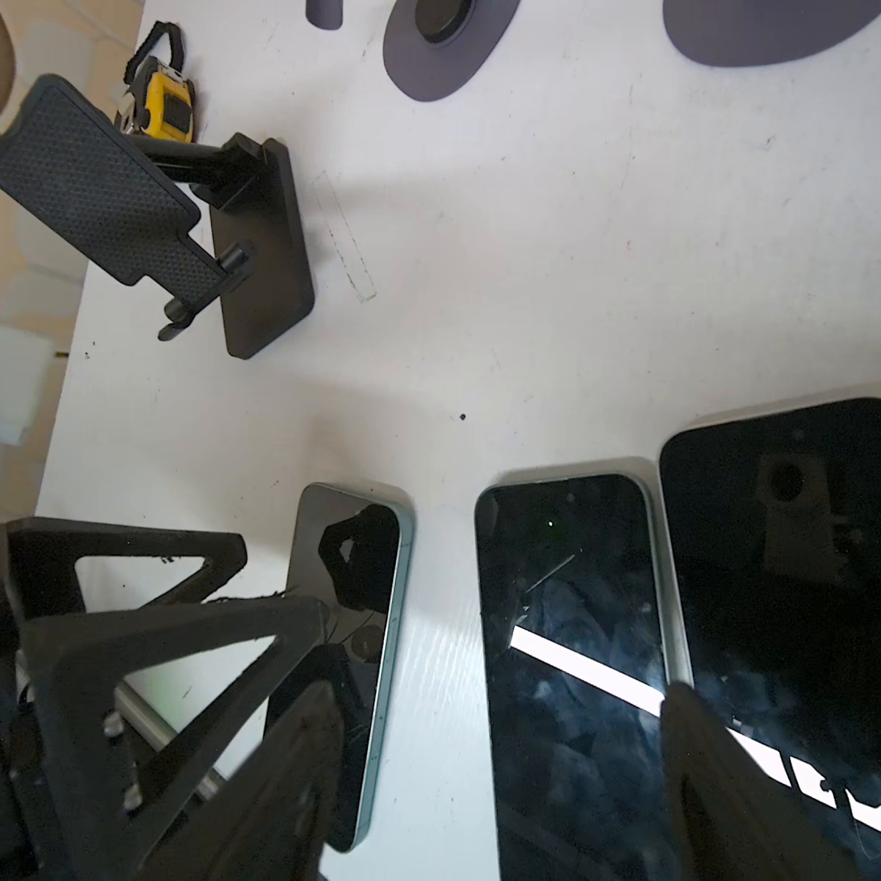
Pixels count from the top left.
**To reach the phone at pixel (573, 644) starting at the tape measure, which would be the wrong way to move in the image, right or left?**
Left

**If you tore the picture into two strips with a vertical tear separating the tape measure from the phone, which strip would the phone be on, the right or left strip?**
Right

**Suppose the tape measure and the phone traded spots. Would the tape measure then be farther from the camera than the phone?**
No

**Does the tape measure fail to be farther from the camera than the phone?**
No

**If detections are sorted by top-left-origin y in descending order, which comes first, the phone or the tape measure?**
The phone

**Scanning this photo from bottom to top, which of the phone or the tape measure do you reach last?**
The tape measure

